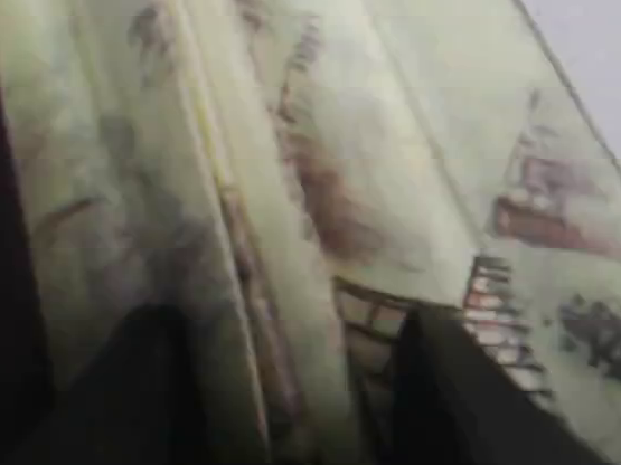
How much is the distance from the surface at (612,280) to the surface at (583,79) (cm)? 2.7 centimetres
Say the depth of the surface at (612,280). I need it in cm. 13.6 centimetres
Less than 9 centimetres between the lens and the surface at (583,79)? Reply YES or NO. NO
